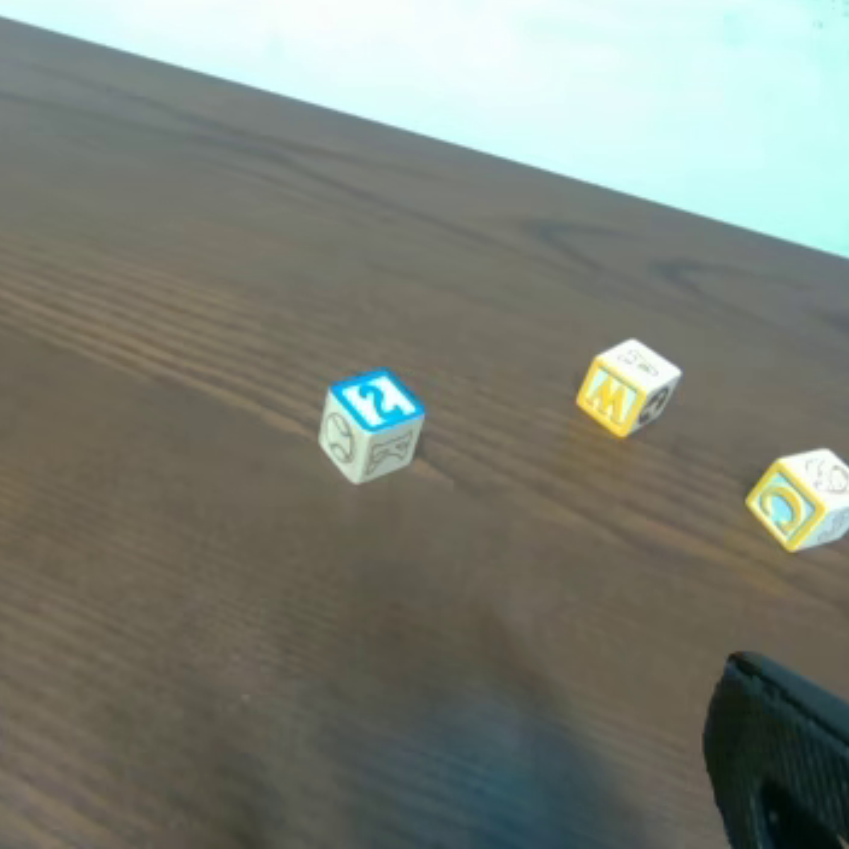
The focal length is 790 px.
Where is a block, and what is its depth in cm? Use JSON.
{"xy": [372, 416], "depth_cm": 30.3}
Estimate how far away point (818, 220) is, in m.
0.573
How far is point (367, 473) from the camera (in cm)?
31.6
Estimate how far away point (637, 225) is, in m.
0.537
